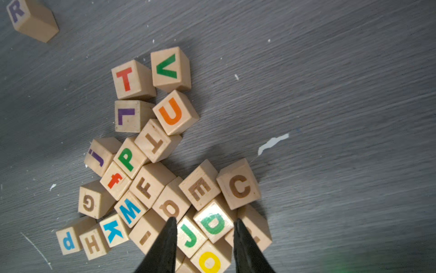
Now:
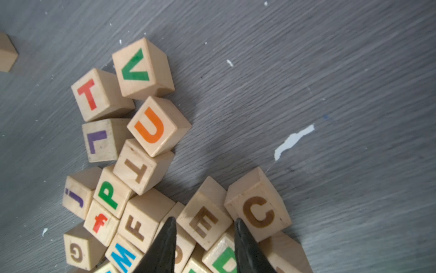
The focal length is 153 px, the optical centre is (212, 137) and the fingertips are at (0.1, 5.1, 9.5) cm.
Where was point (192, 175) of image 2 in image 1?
[193, 157]
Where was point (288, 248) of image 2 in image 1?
[257, 217]
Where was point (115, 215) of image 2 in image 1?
[129, 176]
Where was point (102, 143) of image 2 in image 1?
[130, 118]
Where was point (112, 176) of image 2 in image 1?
[133, 145]
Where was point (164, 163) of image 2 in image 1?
[174, 142]
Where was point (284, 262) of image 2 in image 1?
[252, 224]
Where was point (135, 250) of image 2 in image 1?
[141, 205]
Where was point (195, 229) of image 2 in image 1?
[192, 194]
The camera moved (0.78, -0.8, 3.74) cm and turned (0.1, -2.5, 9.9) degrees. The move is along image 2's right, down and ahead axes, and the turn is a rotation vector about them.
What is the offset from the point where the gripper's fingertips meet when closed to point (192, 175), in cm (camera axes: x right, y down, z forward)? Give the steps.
Match in image 1: (193, 157)
Lens distortion: small
Without the rotation = (193, 157) rotated by (-0.1, 2.5, -9.9) degrees = (203, 160)
Parallax in y = 160 - 175 = -15 px
Pixels from centre = 160 - 137 = 23 px
Depth = (focal length · move down - pixels from centre · move ahead) / parallax = (153 · (-0.8) - 23 · 3.74) / (-15) = (-122.4 - 86.02) / (-15) = -208.42 / (-15) = 13.9 cm
Right of the camera ≈ -1.8 cm
Down from the camera ≈ 3.3 cm
From the fingertips = (right, down, depth) - fingertips = (-1.8, 3.3, 13.9) - (0.1, 5.1, 9.5) = (-1.9, -1.8, 4.4) cm
If I closed now, would that point be between the fingertips? no
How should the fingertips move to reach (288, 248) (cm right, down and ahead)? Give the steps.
Match in image 1: (257, 217)
Lens distortion: small
Without the rotation = (257, 217) rotated by (-0.1, 2.5, -9.9) degrees = (278, 209)
Parallax in y = 209 - 248 = -39 px
Pixels from centre = 209 - 137 = 72 px
Depth = (focal length · move down - pixels from centre · move ahead) / parallax = (153 · (-0.8) - 72 · 3.74) / (-39) = (-122.4 - 269.28) / (-39) = -391.68 / (-39) = 10.0 cm
Right of the camera ≈ 5.0 cm
Down from the camera ≈ 6.8 cm
From the fingertips = (right, down, depth) - fingertips = (5.0, 6.8, 10.0) - (0.1, 5.1, 9.5) = (4.9, 1.7, 0.5) cm
If I closed now, would that point be between the fingertips? maybe
